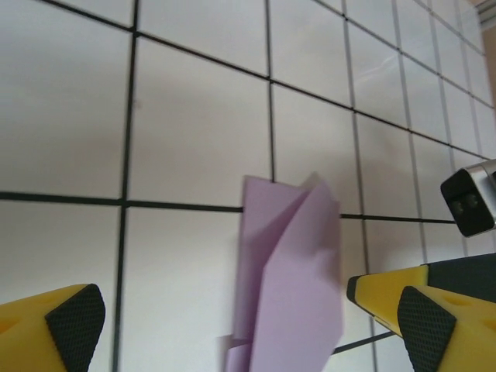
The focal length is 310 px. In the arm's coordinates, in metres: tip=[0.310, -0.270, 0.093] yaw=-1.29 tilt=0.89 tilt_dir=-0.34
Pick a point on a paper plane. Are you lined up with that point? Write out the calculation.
Paper plane: pixel (294, 287)
Where the gripper would land if lowered vertically: (156, 282)
Error right in the picture ≈ 0.098 m
Error up in the picture ≈ -0.006 m
Picture right, in the arm's axes = (cos(yaw), sin(yaw)) = (cos(-1.29), sin(-1.29)) = (0.277, -0.961)
Picture up, in the arm's axes = (-sin(yaw), cos(yaw)) = (0.961, 0.277)
Move = error right * picture right + error up * picture up = 0.098 * (0.277, -0.961) + (-0.006) * (0.961, 0.277) = (0.021, -0.096) m
Goal = tip + move = (0.310, -0.270) + (0.021, -0.096) = (0.331, -0.366) m
Distance to move = sqrt(0.021^2 + (-0.096)^2) = 0.098 m
Lined up (within 0.02 m)? 0.098 >= 0.02, so no
